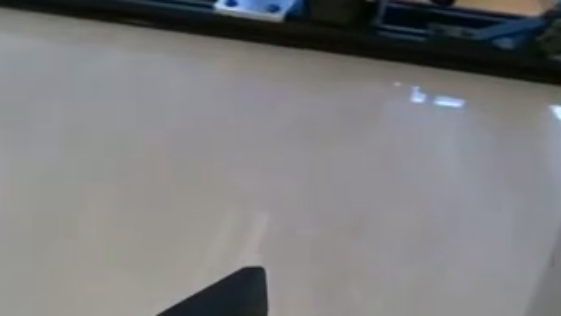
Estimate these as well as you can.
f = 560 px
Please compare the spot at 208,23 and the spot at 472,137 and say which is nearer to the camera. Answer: The closer one is the spot at 472,137.
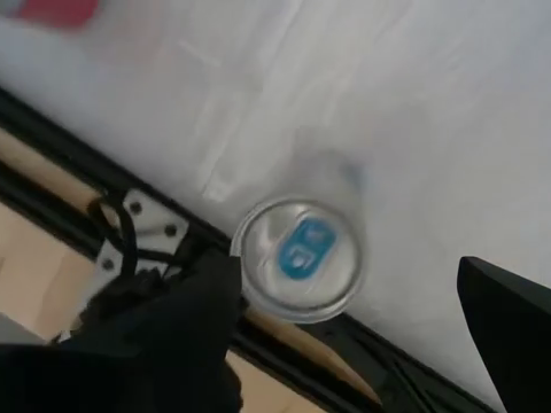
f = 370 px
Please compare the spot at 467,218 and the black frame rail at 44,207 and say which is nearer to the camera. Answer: The closer one is the spot at 467,218.
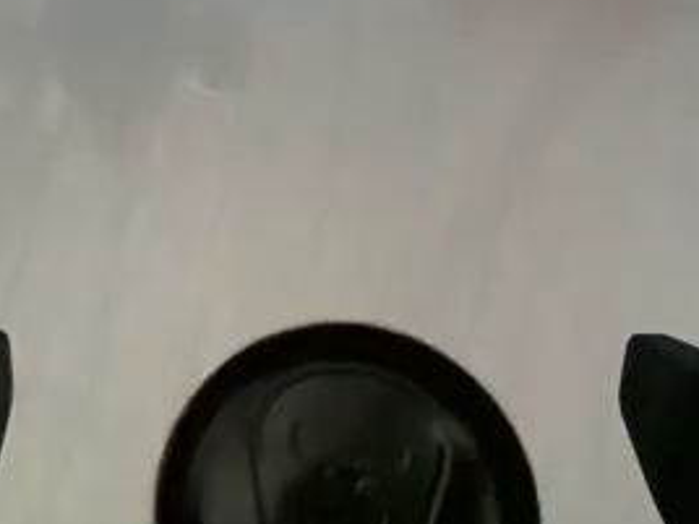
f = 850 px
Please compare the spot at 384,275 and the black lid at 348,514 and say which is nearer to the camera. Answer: The closer one is the black lid at 348,514.
